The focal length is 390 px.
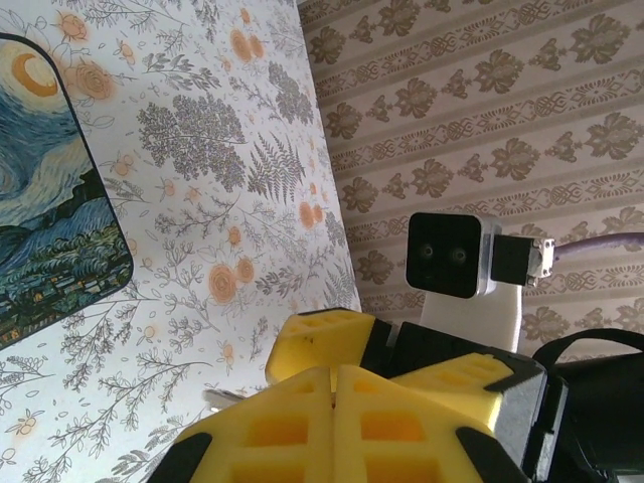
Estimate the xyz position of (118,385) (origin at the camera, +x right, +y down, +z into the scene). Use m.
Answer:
(-0.146, 0.101, 0.273)

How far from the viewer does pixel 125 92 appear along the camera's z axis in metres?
0.321

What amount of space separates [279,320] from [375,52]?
505mm

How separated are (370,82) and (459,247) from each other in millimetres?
591

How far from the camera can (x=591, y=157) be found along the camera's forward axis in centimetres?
58.2

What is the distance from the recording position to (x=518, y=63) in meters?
0.603

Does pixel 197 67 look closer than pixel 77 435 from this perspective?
No

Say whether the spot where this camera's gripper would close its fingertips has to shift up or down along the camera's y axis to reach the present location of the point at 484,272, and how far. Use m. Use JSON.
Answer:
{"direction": "up", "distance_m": 0.020}

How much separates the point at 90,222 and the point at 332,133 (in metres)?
0.601

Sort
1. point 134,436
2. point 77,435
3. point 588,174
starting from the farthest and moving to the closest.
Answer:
1. point 588,174
2. point 134,436
3. point 77,435

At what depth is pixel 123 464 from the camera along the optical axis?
26.7 centimetres

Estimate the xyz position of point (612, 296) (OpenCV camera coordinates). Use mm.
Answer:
(445, 84, 602)

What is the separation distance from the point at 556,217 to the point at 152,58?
23.49 inches

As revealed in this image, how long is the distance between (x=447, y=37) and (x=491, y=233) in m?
0.578

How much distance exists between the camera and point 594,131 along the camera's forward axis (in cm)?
57.6

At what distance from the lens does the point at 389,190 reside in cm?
71.9

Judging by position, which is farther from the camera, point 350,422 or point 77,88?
point 77,88

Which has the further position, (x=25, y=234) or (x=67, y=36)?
(x=67, y=36)

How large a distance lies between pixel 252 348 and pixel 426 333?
26.4 cm

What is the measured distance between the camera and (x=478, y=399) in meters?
0.112

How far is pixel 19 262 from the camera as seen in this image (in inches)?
6.48

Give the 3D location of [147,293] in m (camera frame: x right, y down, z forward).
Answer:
(-0.141, 0.040, 0.308)

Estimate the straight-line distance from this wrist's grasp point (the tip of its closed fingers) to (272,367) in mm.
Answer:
64

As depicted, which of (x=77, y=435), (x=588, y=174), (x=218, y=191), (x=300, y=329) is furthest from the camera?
(x=588, y=174)

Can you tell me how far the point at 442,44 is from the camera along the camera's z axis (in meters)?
0.645

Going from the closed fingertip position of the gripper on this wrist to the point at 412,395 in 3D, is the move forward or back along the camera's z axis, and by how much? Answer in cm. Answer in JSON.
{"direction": "back", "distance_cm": 1.9}

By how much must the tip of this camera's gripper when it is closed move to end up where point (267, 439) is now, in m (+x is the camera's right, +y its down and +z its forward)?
(-0.012, 0.002, -0.023)
